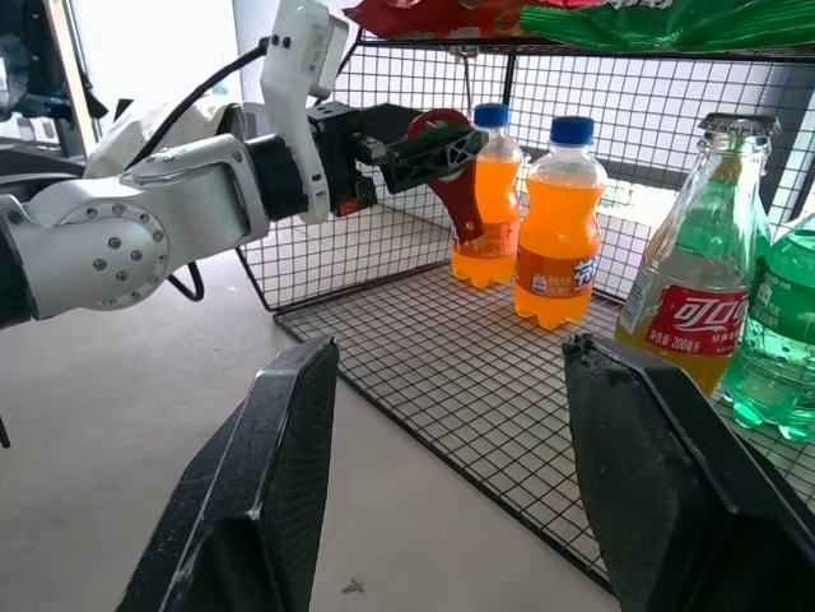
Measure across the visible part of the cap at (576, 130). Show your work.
Physical size: about 2.9 cm
Endpoints: (550, 130), (592, 130)
Apparent size = 592 - 550 = 42 px
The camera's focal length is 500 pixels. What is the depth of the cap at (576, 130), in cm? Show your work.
Distance from the camera = focal length * physical size / apparent size = 500 * 2.9 / 42 = 34.5 cm
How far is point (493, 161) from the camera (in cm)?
42.8
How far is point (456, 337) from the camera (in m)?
0.398
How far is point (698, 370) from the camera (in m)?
0.246
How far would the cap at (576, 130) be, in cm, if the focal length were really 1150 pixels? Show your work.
Distance from the camera = focal length * physical size / apparent size = 1150 * 2.9 / 42 = 79.4 cm
